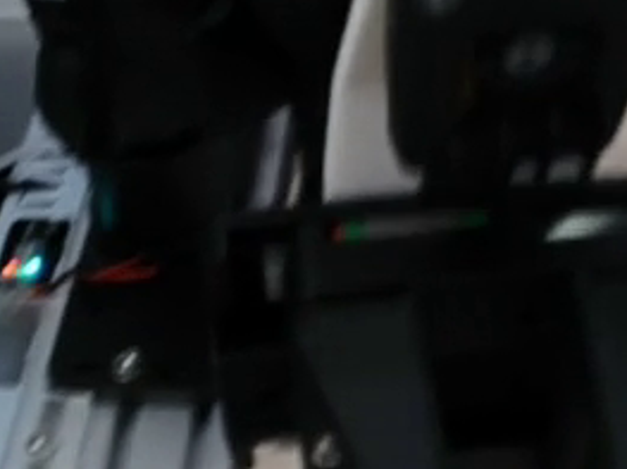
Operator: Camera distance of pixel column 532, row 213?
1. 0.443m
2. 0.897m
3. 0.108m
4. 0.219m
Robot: 4
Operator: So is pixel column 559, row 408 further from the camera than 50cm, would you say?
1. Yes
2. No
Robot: 2
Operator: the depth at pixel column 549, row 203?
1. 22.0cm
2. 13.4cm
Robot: 1
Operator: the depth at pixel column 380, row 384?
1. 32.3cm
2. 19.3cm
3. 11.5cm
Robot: 2
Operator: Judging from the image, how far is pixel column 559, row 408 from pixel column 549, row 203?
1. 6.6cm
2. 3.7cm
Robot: 2
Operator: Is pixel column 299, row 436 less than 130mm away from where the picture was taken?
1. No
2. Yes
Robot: 1
